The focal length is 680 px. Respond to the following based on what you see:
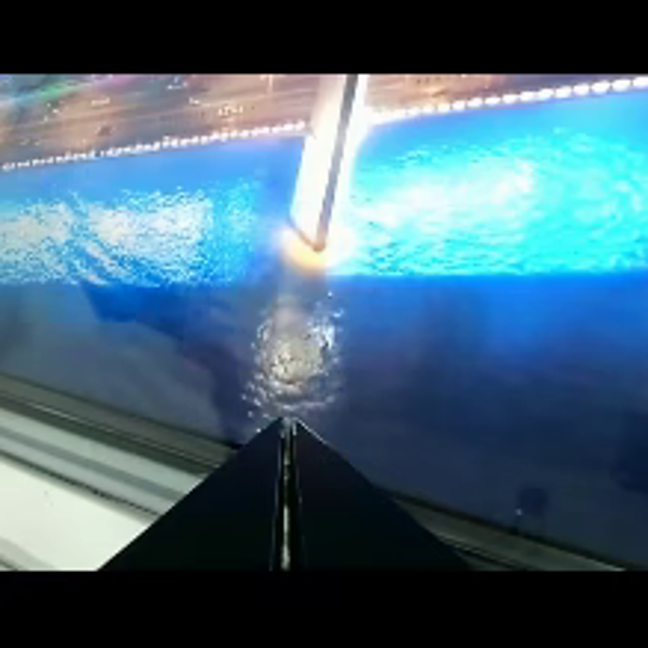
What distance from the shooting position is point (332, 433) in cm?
40.3

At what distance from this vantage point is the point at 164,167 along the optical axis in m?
0.498

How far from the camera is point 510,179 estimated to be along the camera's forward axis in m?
0.358

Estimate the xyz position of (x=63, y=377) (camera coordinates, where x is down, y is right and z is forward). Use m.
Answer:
(0.043, -0.213, 0.542)

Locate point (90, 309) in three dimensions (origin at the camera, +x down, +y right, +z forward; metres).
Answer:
(-0.012, -0.185, 0.529)

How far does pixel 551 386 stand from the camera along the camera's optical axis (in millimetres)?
341

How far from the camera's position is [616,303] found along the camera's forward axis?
1.081 ft

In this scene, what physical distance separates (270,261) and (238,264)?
0.088 feet

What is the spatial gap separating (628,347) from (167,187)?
1.068ft

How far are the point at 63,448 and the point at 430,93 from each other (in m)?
0.393

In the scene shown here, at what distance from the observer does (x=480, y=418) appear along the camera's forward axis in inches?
14.08

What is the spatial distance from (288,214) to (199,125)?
108mm

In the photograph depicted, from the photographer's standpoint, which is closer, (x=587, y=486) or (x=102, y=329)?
(x=587, y=486)

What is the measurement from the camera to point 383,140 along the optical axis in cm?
39.7

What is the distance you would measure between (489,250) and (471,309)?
3.2 centimetres

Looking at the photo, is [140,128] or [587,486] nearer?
[587,486]

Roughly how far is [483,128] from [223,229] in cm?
18.3

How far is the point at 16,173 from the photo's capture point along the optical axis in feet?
1.953

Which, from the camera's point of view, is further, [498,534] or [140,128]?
[140,128]

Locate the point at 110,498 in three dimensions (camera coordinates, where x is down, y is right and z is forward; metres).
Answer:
(0.135, -0.165, 0.510)

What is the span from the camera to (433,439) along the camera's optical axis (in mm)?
370
